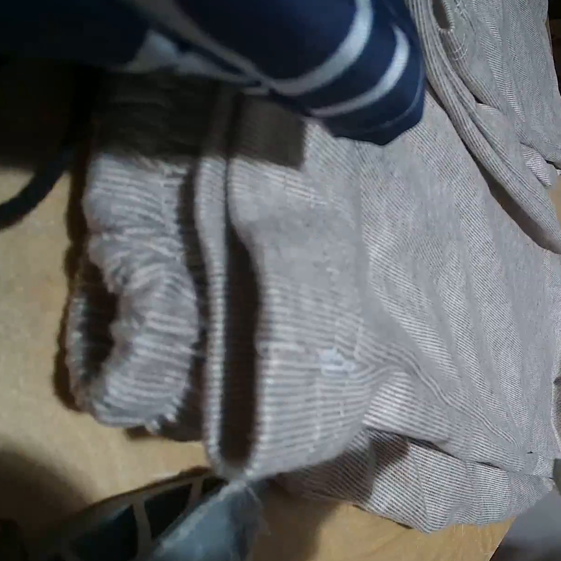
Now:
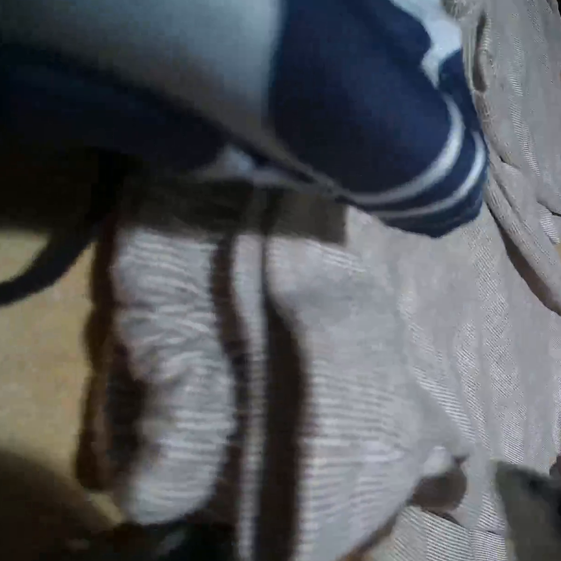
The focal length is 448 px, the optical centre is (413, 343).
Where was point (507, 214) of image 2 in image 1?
[486, 152]
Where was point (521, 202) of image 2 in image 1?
[502, 141]
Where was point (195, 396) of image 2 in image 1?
[163, 302]
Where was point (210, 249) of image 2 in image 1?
[174, 183]
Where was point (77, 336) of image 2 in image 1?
[58, 263]
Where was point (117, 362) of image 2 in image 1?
[90, 285]
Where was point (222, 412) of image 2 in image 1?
[187, 320]
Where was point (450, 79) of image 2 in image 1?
out of view
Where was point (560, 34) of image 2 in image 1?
out of view
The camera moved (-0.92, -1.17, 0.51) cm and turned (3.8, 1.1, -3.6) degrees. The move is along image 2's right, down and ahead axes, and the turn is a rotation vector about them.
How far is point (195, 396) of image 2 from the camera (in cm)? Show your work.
Same point in image 1: (163, 302)
Lens distortion: too large to triangulate
Depth ≈ 6.1 cm
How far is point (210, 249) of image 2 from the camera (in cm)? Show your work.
Same point in image 1: (174, 183)
Lens distortion: too large to triangulate
Depth ≈ 7.6 cm
